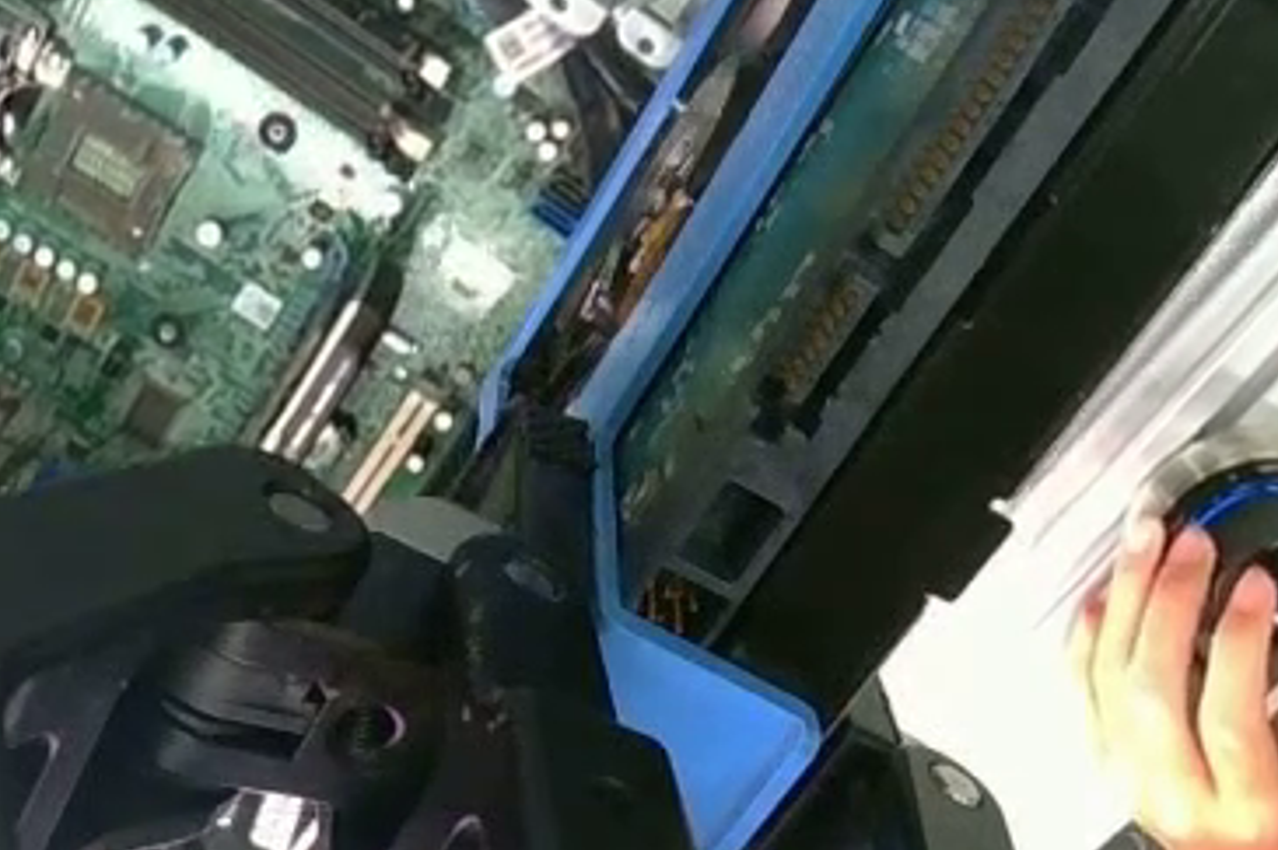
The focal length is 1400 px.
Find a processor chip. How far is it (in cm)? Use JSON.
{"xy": [103, 162], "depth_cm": 41.4}
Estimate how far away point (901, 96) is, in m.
0.115
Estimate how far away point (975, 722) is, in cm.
53.8
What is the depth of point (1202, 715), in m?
0.450
